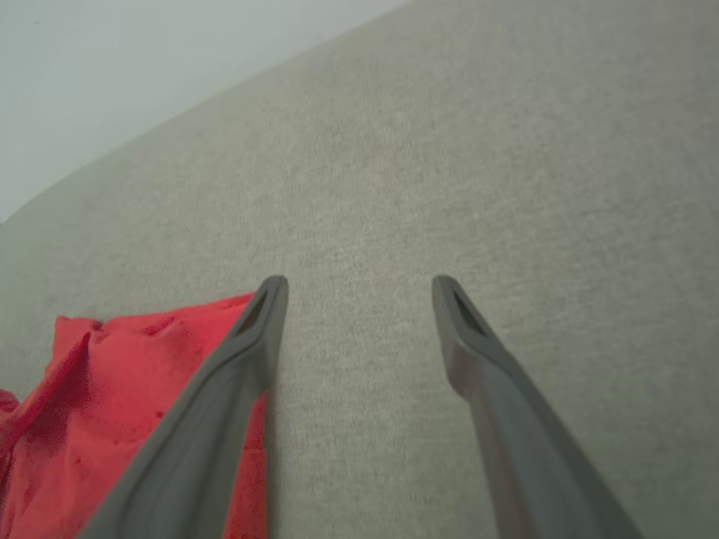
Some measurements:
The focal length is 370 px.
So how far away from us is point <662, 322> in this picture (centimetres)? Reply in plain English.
Estimated at 14.3 cm.
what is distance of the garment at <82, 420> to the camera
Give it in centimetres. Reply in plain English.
The depth is 21.0 cm.
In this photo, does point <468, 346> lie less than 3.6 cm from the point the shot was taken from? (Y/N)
N
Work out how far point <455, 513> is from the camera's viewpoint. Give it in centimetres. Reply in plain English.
That's 14.5 cm.
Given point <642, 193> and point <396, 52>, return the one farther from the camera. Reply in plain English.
It would be point <396, 52>.
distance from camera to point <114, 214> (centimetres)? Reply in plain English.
About 36.9 cm.
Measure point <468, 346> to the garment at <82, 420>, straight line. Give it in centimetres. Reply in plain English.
I get 23.9 cm.
